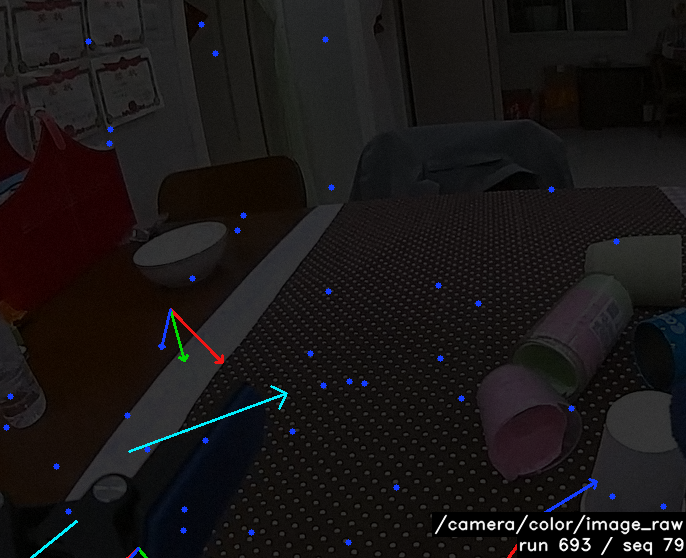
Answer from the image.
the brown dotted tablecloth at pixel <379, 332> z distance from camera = 53.2 cm.
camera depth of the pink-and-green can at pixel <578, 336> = 35.3 cm.
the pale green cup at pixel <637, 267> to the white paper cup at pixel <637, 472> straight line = 27.5 cm.
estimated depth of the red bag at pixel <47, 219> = 84.0 cm.
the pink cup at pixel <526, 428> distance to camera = 30.9 cm.
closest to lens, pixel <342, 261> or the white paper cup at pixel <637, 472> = The white paper cup at pixel <637, 472>.
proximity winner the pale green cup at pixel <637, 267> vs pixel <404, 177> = The pale green cup at pixel <637, 267>.
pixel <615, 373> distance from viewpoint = 38.4 cm.
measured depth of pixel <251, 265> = 78.1 cm.
